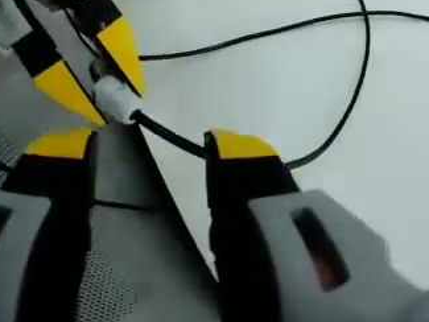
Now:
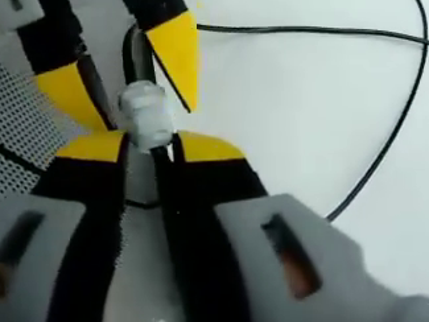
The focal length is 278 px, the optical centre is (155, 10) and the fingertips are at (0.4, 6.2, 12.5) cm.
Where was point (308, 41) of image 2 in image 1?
[258, 44]
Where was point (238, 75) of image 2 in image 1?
[202, 88]
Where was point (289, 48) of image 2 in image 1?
[243, 54]
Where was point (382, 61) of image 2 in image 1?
[325, 43]
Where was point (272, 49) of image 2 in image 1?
[228, 59]
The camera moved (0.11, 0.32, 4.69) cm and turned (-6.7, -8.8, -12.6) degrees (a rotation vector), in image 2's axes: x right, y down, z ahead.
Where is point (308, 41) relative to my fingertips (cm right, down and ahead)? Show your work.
Match in image 1: (258, 44)
Lens distortion: too large to triangulate
Depth by eye ≈ 27.4 cm
Right of the camera ≈ 16.9 cm
Down from the camera ≈ 3.4 cm
From the fingertips = (right, down, depth) − fingertips = (16.9, 3.4, 27.4) − (0.4, 6.2, 12.5) = (16.5, -2.8, 14.9) cm
Is that point where the fingertips would close? no
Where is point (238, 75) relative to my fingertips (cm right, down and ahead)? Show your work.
Match in image 1: (202, 88)
Lens distortion: too large to triangulate
Depth by eye ≈ 26.6 cm
Right of the camera ≈ 8.3 cm
Down from the camera ≈ 6.5 cm
From the fingertips = (right, down, depth) − fingertips = (8.3, 6.5, 26.6) − (0.4, 6.2, 12.5) = (7.9, 0.3, 14.1) cm
Is that point where the fingertips would close? no
